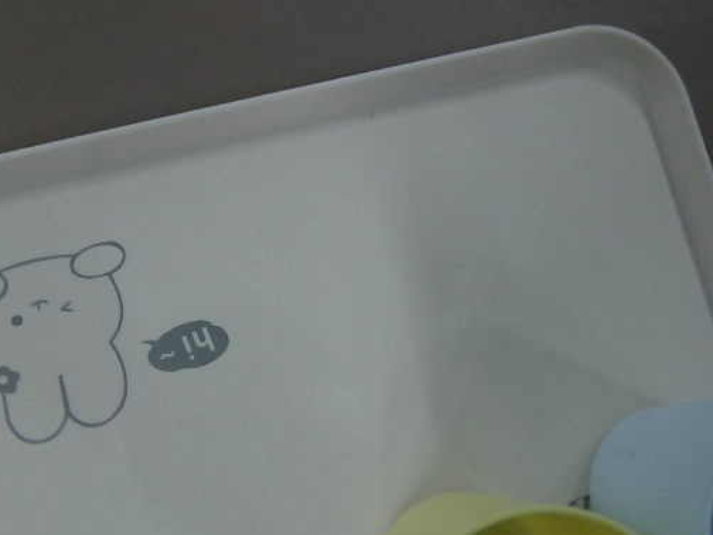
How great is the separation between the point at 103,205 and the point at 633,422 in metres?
0.20

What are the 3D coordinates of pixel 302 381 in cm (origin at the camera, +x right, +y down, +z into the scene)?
(-2.0, 4.1, 23.6)

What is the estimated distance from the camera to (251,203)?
24.4cm

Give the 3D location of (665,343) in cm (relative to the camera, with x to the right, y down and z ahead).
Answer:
(11.7, 2.9, 25.4)

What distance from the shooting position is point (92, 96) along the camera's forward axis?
0.800 ft

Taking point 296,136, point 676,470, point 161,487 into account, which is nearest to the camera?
point 676,470

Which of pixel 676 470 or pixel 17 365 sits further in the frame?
pixel 17 365

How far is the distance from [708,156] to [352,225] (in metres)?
0.15

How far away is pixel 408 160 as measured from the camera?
25.3 centimetres

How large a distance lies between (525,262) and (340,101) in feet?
0.30

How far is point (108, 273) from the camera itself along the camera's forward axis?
23.4 cm

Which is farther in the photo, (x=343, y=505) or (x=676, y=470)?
(x=343, y=505)

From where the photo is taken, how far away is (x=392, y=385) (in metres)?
0.24

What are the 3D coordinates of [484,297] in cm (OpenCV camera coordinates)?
(4.8, 1.1, 24.9)

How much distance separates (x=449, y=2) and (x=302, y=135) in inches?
3.22

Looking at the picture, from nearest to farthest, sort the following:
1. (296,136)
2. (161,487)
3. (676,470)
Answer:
(676,470), (161,487), (296,136)

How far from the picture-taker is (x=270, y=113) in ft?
0.81

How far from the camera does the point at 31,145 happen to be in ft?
0.78

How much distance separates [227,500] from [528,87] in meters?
0.19

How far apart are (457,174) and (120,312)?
135mm

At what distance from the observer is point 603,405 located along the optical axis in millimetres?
247

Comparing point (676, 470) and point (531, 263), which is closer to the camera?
point (676, 470)

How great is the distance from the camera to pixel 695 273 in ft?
0.85
